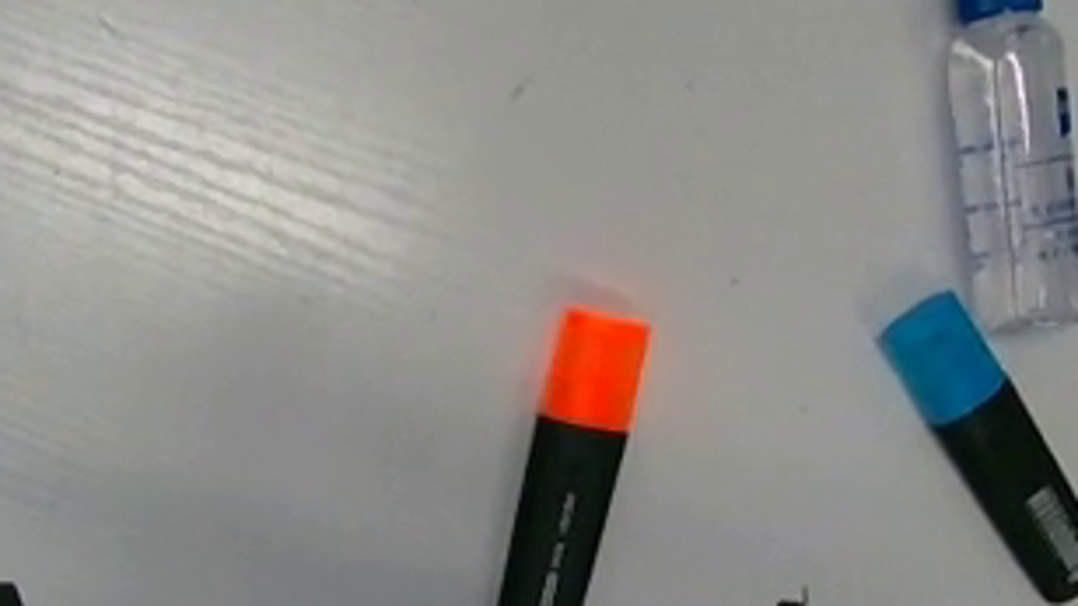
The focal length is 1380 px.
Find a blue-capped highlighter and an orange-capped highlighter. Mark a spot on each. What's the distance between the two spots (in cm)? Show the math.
Blue-capped highlighter: at (967, 397), depth ≈ 41.0 cm
Orange-capped highlighter: at (586, 422), depth ≈ 39.9 cm
Gap across the image ≈ 11.6 cm
Depth gap = 41.0 − 39.9 = 1.1 cm
Total distance = √(gap across the image² + depth gap²) = √(11.6² + 1.1²) = 11.7 cm
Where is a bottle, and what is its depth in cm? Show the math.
Pixel: (1006, 64)
Edges: (954, 106), (1065, 94)
Size in pixels = √((1065 − 954)² + (106 − 94)²) = 112 px
Actual size ≈ 3.0 cm
Distance from the camera = focal length × actual size ÷ size in pixels = 1380 × 3.0 ÷ 112 = 37.0 cm
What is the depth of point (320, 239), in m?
0.398
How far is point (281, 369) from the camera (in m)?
0.402
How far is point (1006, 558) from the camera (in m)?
0.435
